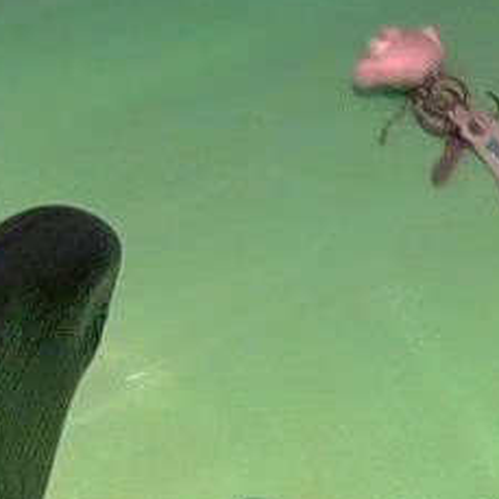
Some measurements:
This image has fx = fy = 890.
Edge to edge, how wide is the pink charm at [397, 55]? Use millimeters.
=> That'd be about 38 millimeters.
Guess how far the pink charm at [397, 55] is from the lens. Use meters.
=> 0.414 meters.
